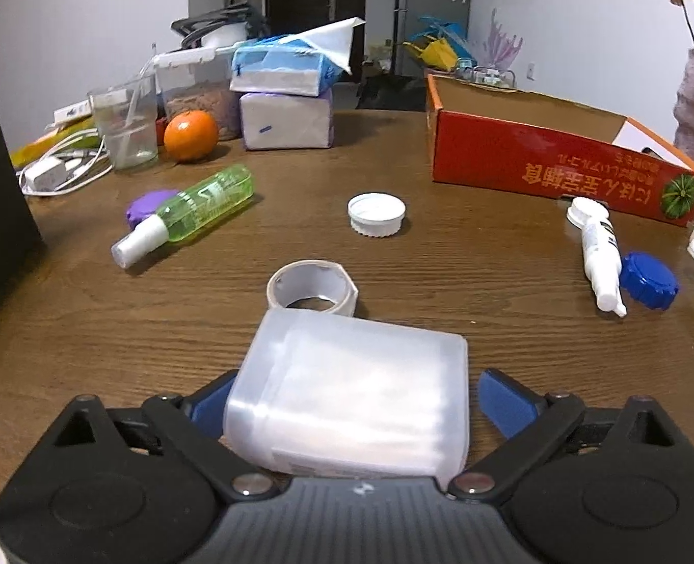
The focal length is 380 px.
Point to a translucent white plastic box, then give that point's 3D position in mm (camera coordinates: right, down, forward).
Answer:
(357, 378), at (3, 34, 131)

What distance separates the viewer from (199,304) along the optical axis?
0.218 m

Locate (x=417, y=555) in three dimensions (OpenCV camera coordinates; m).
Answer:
(0.009, 0.038, 0.043)

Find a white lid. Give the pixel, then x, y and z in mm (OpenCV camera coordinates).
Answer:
(376,212), at (21, -49, 268)

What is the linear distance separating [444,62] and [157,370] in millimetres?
2623

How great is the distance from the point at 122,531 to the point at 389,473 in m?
0.090

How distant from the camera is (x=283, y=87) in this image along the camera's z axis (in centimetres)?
36.4

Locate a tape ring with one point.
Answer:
(311, 289)

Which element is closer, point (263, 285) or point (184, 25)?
point (263, 285)

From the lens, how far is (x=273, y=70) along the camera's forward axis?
1.159ft

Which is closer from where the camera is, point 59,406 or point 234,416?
point 234,416

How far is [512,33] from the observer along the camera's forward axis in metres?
1.654

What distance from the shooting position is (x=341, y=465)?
11.5 centimetres

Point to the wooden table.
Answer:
[469,271]

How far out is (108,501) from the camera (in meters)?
0.047

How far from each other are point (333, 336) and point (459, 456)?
65 millimetres

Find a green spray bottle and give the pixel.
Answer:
[194, 210]

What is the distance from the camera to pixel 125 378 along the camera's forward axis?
0.174 metres

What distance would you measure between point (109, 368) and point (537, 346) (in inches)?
9.38

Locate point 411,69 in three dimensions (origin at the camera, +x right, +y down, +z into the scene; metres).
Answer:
(0.481, -1.642, 2.584)

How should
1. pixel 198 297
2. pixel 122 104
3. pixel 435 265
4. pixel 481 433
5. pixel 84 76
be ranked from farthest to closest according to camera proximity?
pixel 84 76, pixel 122 104, pixel 435 265, pixel 198 297, pixel 481 433

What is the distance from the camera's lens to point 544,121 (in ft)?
1.554
